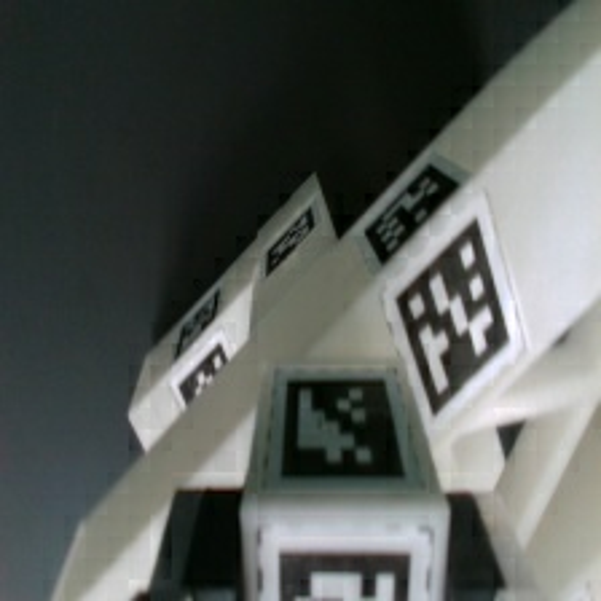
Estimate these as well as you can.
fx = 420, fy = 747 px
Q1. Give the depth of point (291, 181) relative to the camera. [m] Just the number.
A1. 0.19

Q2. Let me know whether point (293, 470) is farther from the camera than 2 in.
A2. Yes

